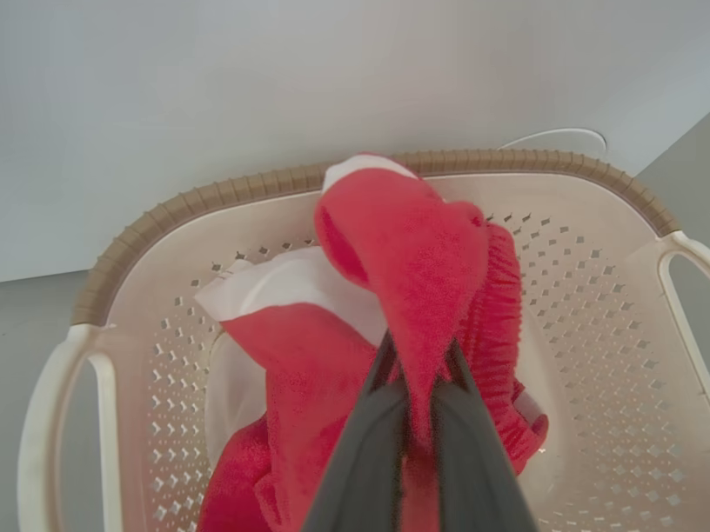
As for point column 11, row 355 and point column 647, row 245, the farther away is point column 11, row 355.
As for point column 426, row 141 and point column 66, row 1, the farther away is point column 426, row 141.
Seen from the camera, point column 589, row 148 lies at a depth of 23 cm.
